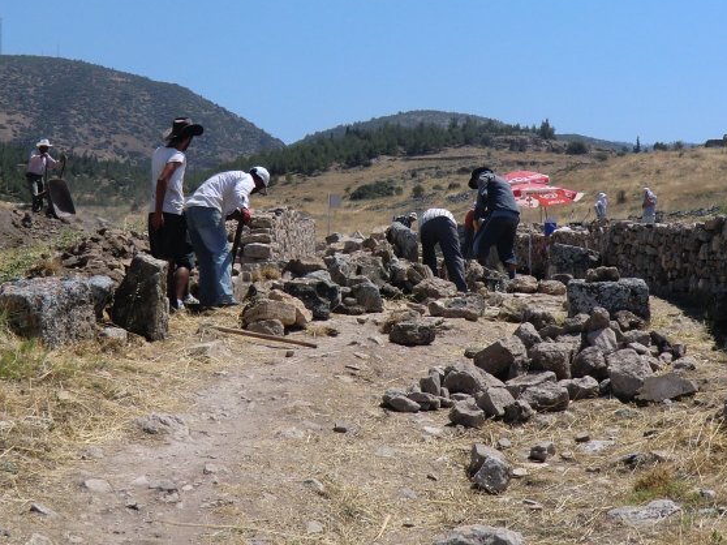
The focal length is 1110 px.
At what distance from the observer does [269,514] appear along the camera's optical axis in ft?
18.6

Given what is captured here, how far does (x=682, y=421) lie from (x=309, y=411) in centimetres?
248

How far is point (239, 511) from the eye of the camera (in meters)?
5.64

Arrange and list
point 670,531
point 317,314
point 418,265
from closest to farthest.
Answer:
point 670,531 → point 317,314 → point 418,265

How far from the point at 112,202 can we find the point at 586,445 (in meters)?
42.3

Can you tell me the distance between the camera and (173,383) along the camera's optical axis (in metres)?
7.61

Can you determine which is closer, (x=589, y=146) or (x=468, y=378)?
(x=468, y=378)

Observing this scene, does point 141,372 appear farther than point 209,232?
No

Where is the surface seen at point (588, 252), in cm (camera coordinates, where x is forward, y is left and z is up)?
(1793, -367, 33)

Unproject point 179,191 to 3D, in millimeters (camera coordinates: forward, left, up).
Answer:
(10286, 1696, 753)

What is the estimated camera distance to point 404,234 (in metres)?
15.1

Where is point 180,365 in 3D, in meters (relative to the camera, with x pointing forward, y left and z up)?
(8.08, 1.31, -0.67)

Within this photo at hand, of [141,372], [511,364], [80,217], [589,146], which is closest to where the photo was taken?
[141,372]

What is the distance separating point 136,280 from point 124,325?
35 centimetres

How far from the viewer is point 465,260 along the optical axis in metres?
15.6

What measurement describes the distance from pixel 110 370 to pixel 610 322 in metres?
4.79

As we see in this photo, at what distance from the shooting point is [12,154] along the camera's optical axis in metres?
62.6

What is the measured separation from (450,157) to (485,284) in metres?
55.4

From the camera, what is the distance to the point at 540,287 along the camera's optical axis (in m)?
14.6

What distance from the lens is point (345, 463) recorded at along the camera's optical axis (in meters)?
6.70

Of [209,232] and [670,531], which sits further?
[209,232]

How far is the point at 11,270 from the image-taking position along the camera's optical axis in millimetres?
12145

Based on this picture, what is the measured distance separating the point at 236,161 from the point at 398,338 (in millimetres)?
68538
